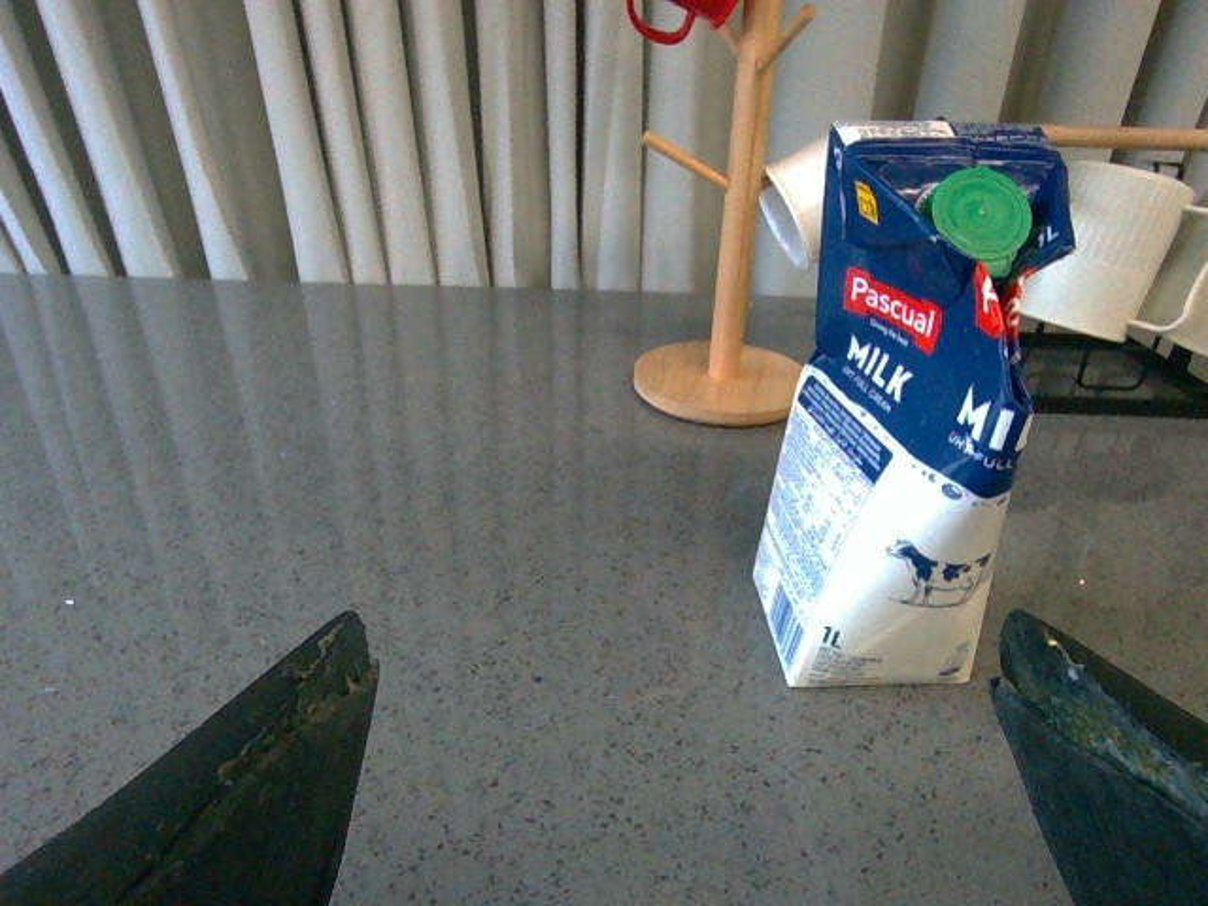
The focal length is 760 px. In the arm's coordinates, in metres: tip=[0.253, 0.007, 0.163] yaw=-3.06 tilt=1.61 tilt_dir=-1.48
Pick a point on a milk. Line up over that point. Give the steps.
Milk: at (910, 408)
Spot straight below the gripper: below the picture
Error right in the picture: about 0.090 m
Error up in the picture: about 0.143 m
Picture right, in the arm's axes = (cos(yaw), sin(yaw)) = (cos(-3.06), sin(-3.06)) = (-0.997, -0.082)
Picture up, in the arm's axes = (-sin(yaw), cos(yaw)) = (0.082, -0.997)
Move = error right * picture right + error up * picture up = 0.090 * (-0.997, -0.082) + 0.143 * (0.082, -0.997) = (-0.078, -0.150) m
Goal = tip + move = (0.253, 0.007) + (-0.078, -0.150) = (0.175, -0.143) m
Distance to move = sqrt((-0.078)^2 + (-0.150)^2) = 0.169 m
Lined up to begin with (within 0.02 m)? 0.169 >= 0.02, so no
